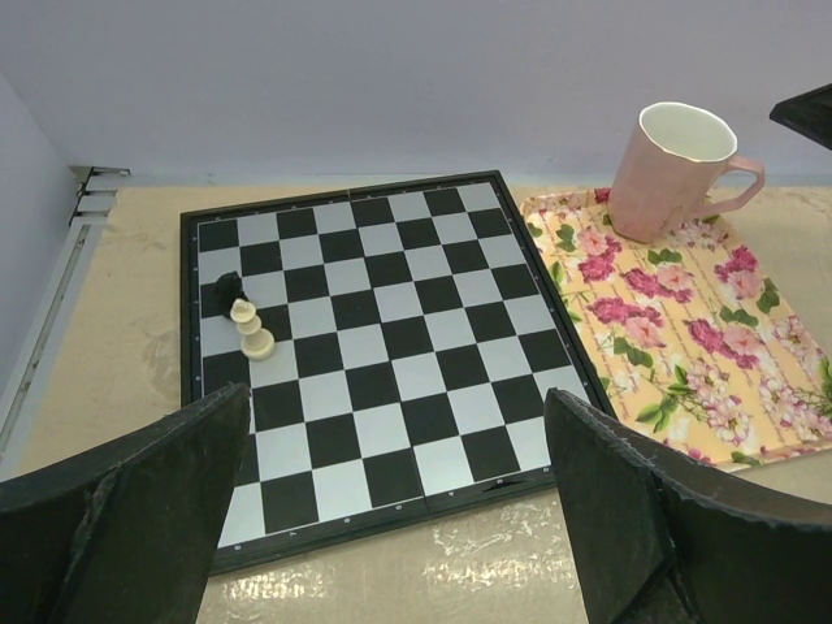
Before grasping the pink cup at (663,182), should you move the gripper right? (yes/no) Yes
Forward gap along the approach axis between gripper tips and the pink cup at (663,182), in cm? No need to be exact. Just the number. 29
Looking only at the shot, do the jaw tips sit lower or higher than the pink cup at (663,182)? Lower
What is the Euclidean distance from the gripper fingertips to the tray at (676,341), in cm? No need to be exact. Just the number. 38
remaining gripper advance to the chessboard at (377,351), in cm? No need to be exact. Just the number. 17
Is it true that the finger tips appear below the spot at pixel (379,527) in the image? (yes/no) No
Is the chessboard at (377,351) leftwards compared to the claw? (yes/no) Yes
